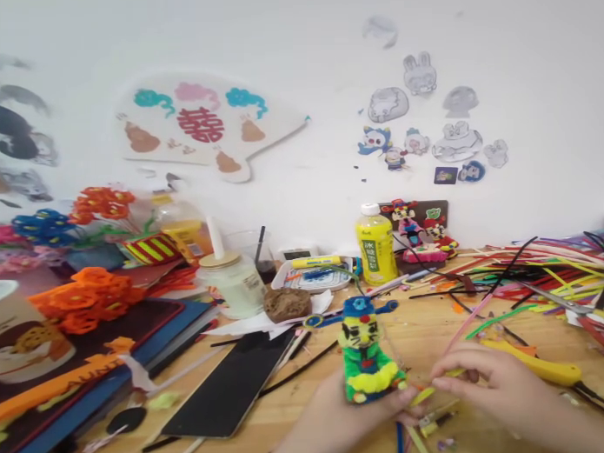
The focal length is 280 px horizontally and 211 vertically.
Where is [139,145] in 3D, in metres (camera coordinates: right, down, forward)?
(-0.249, -0.180, 0.612)

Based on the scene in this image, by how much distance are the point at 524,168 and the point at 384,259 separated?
0.370 metres

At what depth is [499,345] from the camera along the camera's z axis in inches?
10.90

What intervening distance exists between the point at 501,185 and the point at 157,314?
678 millimetres

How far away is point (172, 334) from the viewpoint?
493mm

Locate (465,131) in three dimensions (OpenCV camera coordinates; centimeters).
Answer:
(28.2, -22.8, 43.6)

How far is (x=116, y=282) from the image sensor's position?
542 mm

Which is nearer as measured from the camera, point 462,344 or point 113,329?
point 462,344

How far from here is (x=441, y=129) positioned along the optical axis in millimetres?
446

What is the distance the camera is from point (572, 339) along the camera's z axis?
0.266 metres

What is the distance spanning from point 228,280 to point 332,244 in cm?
23.2

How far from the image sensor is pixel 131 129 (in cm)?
60.2

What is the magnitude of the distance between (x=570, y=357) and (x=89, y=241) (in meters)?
0.891

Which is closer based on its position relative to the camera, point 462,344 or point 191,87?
point 462,344

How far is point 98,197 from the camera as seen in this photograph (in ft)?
2.114

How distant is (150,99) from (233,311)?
46.3 cm

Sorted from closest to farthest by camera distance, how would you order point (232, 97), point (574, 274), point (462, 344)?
point (462, 344)
point (574, 274)
point (232, 97)

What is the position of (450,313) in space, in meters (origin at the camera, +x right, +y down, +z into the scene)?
(0.224, 0.181, 0.377)

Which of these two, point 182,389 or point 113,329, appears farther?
point 113,329

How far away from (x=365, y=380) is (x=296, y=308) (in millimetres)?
257

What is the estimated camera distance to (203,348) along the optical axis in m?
0.455

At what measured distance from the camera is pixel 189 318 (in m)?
0.526

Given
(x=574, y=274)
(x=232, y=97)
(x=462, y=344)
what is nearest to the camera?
(x=462, y=344)
